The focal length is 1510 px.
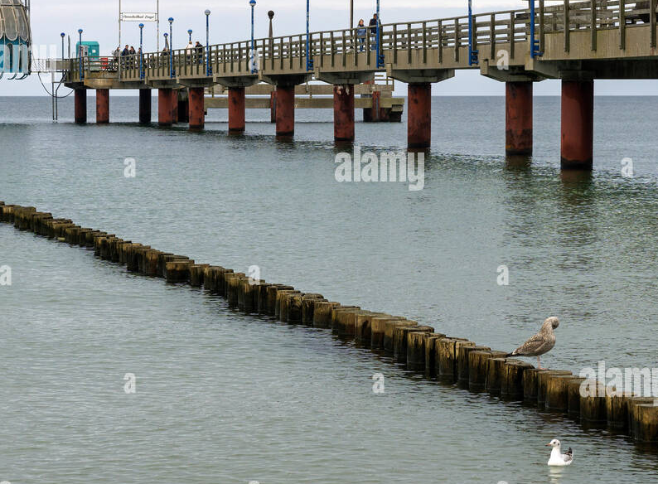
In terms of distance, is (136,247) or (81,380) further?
(136,247)

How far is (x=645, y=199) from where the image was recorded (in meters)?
42.4

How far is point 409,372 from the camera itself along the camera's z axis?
59.6ft

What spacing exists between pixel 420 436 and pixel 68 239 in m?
19.3

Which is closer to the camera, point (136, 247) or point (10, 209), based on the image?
point (136, 247)

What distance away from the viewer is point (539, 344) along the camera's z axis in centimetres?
1701

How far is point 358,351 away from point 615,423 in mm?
5017

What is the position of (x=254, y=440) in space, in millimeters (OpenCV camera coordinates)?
(-734, 1968, 15098)

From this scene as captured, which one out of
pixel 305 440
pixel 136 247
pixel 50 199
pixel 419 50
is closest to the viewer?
pixel 305 440

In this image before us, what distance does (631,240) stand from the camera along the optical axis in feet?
103

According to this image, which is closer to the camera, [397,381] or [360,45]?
[397,381]

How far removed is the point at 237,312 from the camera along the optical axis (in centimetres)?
2307

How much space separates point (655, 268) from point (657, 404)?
497 inches

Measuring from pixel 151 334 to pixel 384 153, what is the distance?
48738 millimetres

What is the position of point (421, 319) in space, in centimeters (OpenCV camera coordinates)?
(133, 111, 2172)

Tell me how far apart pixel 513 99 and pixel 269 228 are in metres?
25.4

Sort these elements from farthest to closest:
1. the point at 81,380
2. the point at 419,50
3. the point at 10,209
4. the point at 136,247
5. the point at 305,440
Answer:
the point at 419,50 → the point at 10,209 → the point at 136,247 → the point at 81,380 → the point at 305,440

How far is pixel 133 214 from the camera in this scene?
1576 inches

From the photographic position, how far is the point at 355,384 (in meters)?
17.6

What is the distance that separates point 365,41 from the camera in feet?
223

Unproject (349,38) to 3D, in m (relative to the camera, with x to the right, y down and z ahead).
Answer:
(0.94, -9.43, 70.00)

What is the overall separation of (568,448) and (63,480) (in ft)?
15.4

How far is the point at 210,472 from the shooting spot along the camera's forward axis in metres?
13.9
